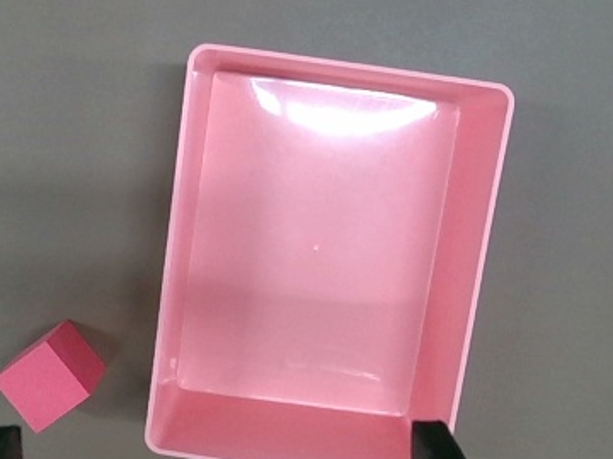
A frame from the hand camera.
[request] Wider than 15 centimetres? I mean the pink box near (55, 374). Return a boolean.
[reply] false
